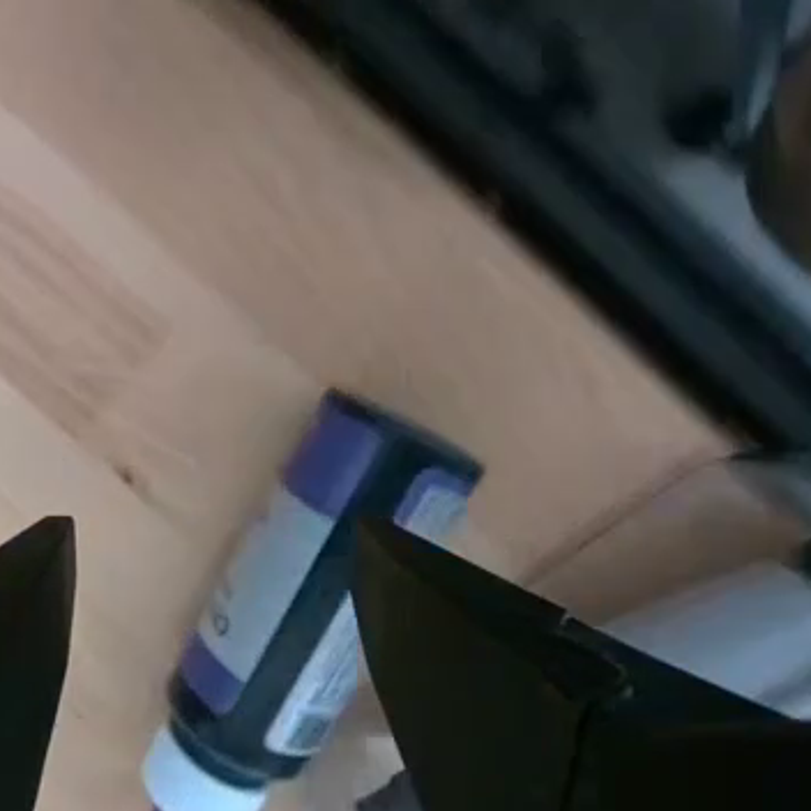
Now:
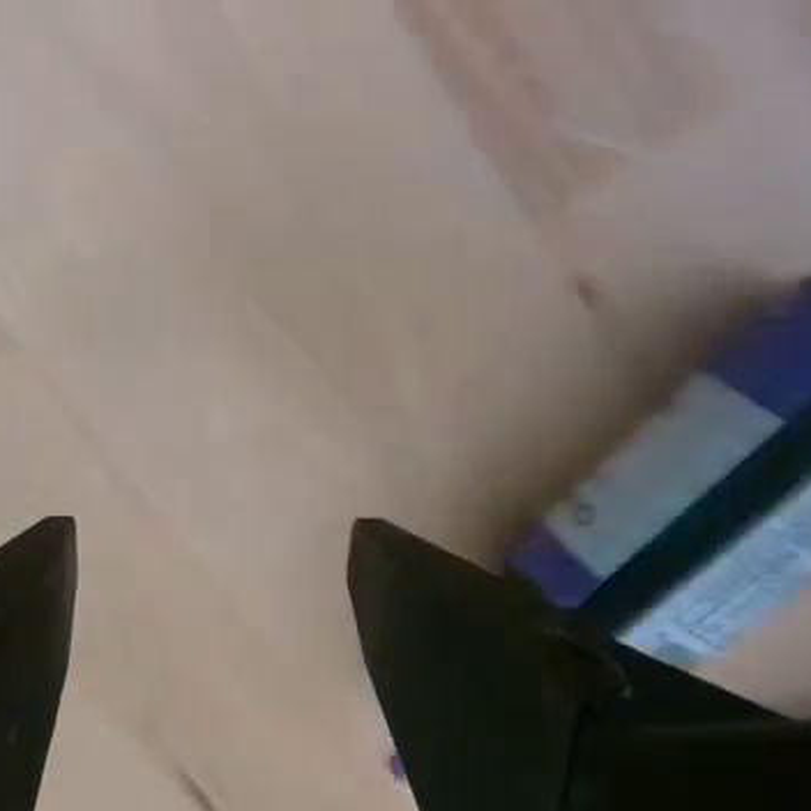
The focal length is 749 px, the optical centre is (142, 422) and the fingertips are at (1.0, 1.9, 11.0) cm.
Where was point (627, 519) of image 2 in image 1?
[253, 620]
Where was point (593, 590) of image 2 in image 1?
[240, 694]
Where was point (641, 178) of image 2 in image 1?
[141, 390]
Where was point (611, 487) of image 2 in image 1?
[236, 595]
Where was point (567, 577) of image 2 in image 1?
[223, 686]
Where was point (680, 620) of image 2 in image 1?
[306, 701]
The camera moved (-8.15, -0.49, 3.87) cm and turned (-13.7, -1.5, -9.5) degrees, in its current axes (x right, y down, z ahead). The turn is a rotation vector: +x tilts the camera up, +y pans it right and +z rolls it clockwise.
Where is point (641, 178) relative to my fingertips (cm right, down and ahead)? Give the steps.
Same point in image 1: (141, 390)
Lens distortion: small
Without the rotation = (141, 390) rotated by (13.7, 1.5, 9.5) degrees = (182, 208)
Shift in x = 182 - 641 = -459 px
Pixels from centre = 182 - 142 = 40 px
Depth = (focal length * move right - pixels from centre * move ahead) / shift = (749 * (-8.15) - 40 * 3.87) / (-459) = (-6104.35 - 154.8) / (-459) = -6259.15 / (-459) = 13.6 cm
Right of the camera ~ 9.2 cm
Down from the camera ~ -4.5 cm
Offset = (right, down, depth) - fingertips = (9.2, -4.5, 13.6) - (1.0, 1.9, 11.0) = (8.2, -6.4, 2.6) cm
Would the fingertips close on that exact spot? no
